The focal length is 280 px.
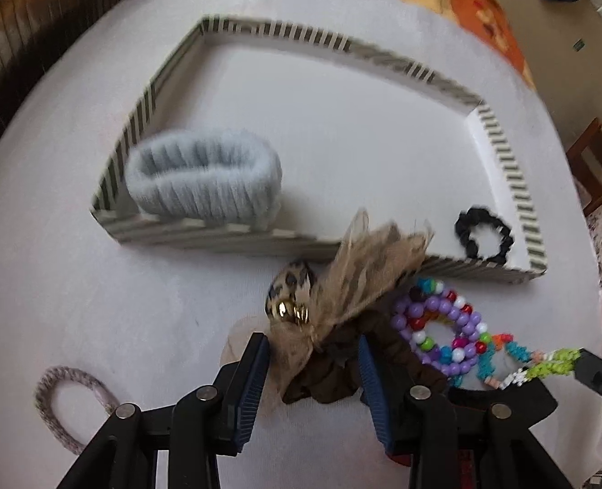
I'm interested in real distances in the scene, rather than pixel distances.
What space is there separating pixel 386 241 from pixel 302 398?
89 millimetres

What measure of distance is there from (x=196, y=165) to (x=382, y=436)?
0.449ft

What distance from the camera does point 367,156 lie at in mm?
207

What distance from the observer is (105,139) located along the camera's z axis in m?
0.163

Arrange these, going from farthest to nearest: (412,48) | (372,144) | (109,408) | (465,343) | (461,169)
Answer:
(412,48)
(461,169)
(372,144)
(465,343)
(109,408)

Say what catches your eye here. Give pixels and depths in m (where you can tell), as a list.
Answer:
- grey knitted hair tie [67, 399]
- purple bead bracelet [442, 327]
- colourful spiky bracelet [537, 365]
- leopard bow [337, 289]: 0.111 m
- fluffy light-blue band [204, 179]
- black scrunchie [482, 233]: 0.213 m

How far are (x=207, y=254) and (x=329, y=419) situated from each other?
11.6 cm

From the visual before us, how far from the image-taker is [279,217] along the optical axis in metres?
0.169

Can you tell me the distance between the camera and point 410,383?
7.9 centimetres

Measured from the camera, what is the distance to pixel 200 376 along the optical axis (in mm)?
127

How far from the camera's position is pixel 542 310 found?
21.0 centimetres

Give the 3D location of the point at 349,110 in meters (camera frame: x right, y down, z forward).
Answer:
(0.041, -0.119, 0.224)

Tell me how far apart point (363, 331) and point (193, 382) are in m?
0.091

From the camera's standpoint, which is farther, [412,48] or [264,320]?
[412,48]

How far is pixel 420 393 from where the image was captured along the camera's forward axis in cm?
7.0

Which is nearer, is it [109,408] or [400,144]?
[109,408]

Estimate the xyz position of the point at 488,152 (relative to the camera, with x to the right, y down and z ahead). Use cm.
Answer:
(21.2, -11.1, 25.6)

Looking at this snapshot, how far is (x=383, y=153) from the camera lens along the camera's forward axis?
214 mm
